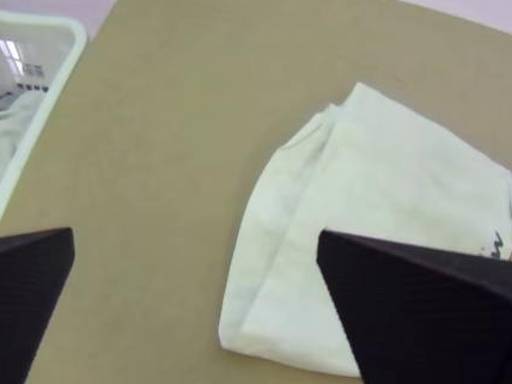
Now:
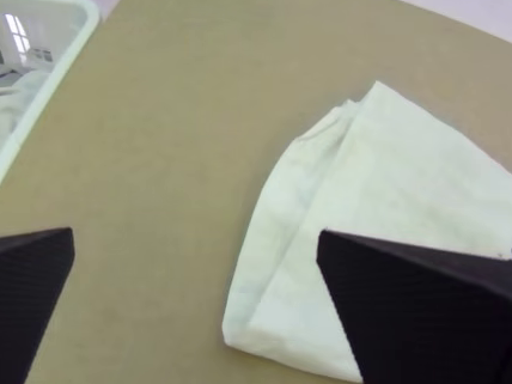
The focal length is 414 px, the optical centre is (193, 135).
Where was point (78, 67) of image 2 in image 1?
[69, 91]
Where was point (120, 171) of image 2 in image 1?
[115, 190]
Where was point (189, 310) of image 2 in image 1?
[187, 317]
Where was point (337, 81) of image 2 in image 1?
[319, 86]
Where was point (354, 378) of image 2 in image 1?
[350, 373]
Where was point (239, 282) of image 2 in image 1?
[232, 289]
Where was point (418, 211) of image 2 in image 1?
[401, 209]
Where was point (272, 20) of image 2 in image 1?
[253, 29]
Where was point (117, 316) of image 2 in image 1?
[121, 326]
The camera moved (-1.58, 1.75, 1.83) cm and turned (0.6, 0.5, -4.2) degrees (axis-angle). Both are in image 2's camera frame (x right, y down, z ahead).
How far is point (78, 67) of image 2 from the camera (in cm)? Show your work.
Match in image 1: (69, 91)
Lens distortion: small
Corrected for the turn = (69, 91) rotated by (-0.6, -0.5, 4.2) degrees = (69, 86)
Disparity in y = 86 - 67 = 19 px
Pixels from centre = 86 - 135 = -49 px
Depth = (focal length * move down - pixels from centre * move ahead) / disparity = (414 * 1.75 - (-49) * 1.83) / 19 = (724.5 - (-89.67)) / 19 = 814.17 / 19 = 42.9 cm
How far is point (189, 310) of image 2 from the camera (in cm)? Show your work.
Match in image 1: (187, 317)
Lens distortion: too large to triangulate
Depth ≈ 28.8 cm
